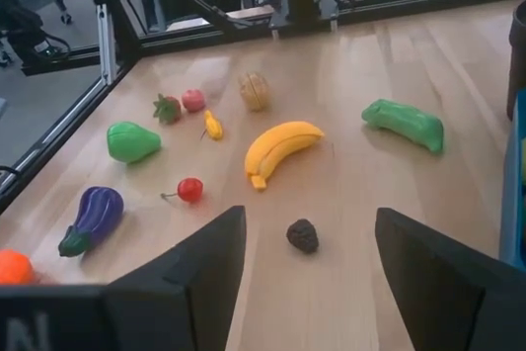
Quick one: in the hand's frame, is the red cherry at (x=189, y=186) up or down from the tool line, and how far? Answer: down 6.5 centimetres
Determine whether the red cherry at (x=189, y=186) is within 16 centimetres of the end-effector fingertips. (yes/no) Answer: no
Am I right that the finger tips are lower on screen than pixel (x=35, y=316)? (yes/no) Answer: no
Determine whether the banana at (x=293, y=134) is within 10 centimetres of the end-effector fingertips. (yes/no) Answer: no
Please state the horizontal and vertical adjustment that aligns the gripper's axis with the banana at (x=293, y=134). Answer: right 0.3 centimetres, down 2.1 centimetres
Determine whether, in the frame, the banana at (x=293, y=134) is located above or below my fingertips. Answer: above
